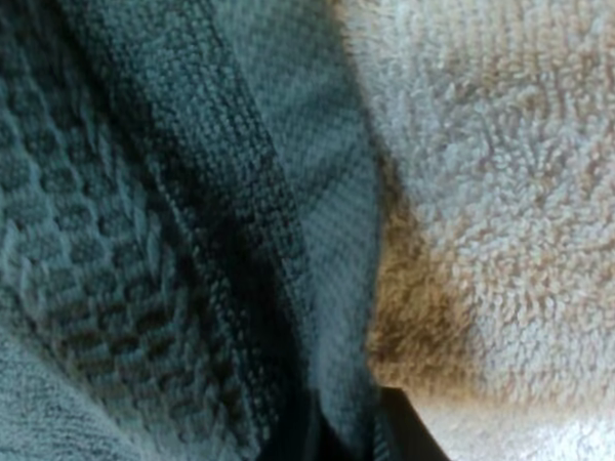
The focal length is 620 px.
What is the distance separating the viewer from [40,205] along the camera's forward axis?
0.138 m

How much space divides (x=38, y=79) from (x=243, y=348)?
2.92 inches

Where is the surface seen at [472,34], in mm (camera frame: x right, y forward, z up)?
(26, 98, 31)

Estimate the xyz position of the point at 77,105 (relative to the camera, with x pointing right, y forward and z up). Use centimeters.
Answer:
(-4.8, 13.3, 2.6)

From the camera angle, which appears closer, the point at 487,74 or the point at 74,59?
the point at 487,74

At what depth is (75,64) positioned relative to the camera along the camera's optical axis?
131 millimetres

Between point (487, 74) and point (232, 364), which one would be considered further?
point (232, 364)

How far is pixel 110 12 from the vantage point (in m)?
0.128

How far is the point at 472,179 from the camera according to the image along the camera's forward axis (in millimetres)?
108

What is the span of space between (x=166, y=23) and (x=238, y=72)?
17 millimetres

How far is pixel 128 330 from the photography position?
147 millimetres

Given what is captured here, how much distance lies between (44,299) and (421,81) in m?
0.097

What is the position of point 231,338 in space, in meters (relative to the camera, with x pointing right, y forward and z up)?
(-0.018, 0.149, -0.026)

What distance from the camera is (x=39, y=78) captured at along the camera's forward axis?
5.15 inches

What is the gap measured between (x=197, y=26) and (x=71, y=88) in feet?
0.098

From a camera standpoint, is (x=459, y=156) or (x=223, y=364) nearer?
(x=459, y=156)

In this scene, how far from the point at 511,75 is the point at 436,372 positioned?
79 millimetres

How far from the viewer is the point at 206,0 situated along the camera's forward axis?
126mm

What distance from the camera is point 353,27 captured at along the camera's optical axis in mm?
123

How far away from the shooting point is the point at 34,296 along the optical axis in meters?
0.143
